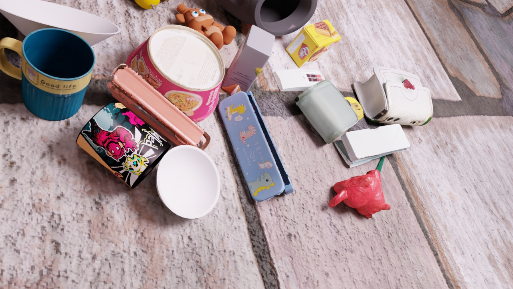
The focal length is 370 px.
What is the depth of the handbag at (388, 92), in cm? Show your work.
Edge pixels: (356, 96), (431, 96)
Real size ≈ 19.6 cm
Apparent size = 431 − 356 = 75 px
Depth = focal length × real size ÷ apparent size = 370 × 19.6 ÷ 75 = 96.7 cm
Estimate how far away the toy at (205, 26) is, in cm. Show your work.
Edge pixels: (178, 5), (231, 41)
Real size ≈ 13.1 cm
Apparent size = √((231 − 178)² + (41 − 5)²) = 64 px
Depth = focal length × real size ÷ apparent size = 370 × 13.1 ÷ 64 = 75.7 cm
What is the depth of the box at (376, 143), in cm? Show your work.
Edge pixels: (339, 153), (403, 131)
Real size ≈ 15.7 cm
Apparent size = √((403 − 339)² + (153 − 131)²) = 68 px
Depth = focal length × real size ÷ apparent size = 370 × 15.7 ÷ 68 = 85.4 cm
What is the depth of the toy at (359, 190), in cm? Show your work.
Edge pixels: (328, 205), (381, 187)
Real size ≈ 11.1 cm
Apparent size = √((381 − 328)² + (205 − 187)²) = 56 px
Depth = focal length × real size ÷ apparent size = 370 × 11.1 ÷ 56 = 73.3 cm
